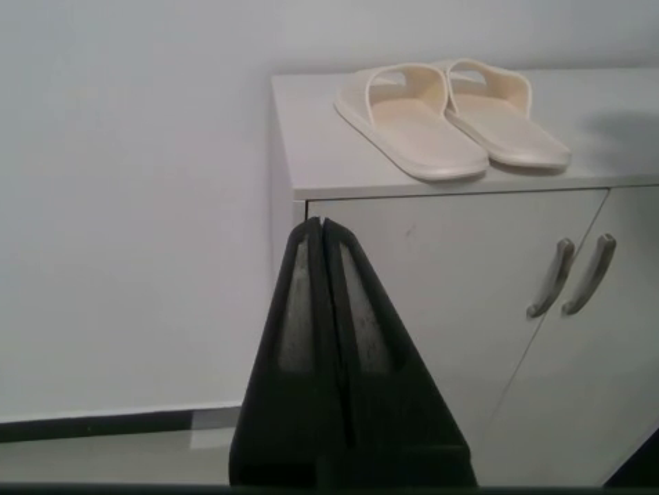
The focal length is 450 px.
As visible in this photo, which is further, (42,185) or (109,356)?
(109,356)

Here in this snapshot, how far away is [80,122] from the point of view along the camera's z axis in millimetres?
407

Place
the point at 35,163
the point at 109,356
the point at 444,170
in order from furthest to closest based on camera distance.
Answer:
the point at 109,356
the point at 35,163
the point at 444,170

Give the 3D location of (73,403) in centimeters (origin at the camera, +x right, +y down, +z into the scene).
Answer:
(-37.8, 23.0, 62.6)

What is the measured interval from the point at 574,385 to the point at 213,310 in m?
0.397

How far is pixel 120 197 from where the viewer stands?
456mm

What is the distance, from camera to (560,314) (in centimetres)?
36.2

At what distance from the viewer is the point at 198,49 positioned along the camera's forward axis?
1.297ft

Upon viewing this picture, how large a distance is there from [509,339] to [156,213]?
0.362m

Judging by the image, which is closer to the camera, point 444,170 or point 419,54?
point 444,170

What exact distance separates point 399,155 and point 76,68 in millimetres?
306

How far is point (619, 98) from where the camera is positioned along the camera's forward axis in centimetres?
42.7

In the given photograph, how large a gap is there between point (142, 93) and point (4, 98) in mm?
124

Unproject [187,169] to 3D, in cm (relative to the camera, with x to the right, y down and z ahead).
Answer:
(-14.7, -8.0, 45.4)

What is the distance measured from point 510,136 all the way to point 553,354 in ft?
0.664

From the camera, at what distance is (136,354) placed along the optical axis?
59.0 cm

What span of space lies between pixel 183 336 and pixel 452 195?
0.437 m

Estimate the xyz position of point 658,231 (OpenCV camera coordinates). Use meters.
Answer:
(0.222, -0.011, 0.328)

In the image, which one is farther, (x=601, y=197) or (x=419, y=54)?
(x=419, y=54)

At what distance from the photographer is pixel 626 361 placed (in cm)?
42.0

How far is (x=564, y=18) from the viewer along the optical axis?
0.456 metres

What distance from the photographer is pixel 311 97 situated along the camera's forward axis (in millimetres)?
365

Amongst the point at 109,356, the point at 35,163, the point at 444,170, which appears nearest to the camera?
the point at 444,170
